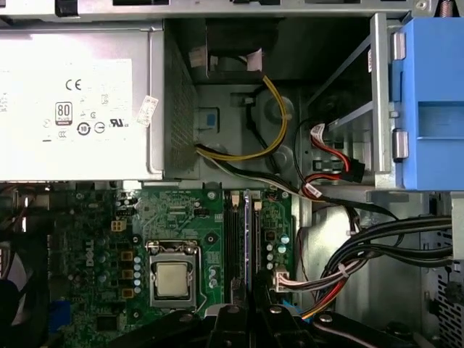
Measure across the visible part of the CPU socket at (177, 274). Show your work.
True size ≈ 4.6 cm
Edge pixels: (151, 274), (199, 274)
Apparent size = 199 - 151 = 48 px
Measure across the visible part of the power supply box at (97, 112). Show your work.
True size ≈ 7.9 cm
Edge pixels: (97, 24), (98, 180)
Apparent size = sqrt((98 - 97)^2 + (180 - 24)^2) = 156 px
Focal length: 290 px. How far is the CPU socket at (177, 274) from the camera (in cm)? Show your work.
Depth = focal length * true size / apparent size = 290 * 4.6 / 48 = 27.8 cm
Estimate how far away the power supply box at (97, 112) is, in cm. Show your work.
Depth = focal length * true size / apparent size = 290 * 7.9 / 156 = 14.7 cm
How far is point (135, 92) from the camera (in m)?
0.145
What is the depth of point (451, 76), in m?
0.132
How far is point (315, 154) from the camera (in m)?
0.290
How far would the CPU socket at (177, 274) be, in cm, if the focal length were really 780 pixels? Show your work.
Depth = focal length * true size / apparent size = 780 * 4.6 / 48 = 74.7 cm
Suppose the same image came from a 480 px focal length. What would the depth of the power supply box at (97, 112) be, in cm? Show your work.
Depth = focal length * true size / apparent size = 480 * 7.9 / 156 = 24.3 cm
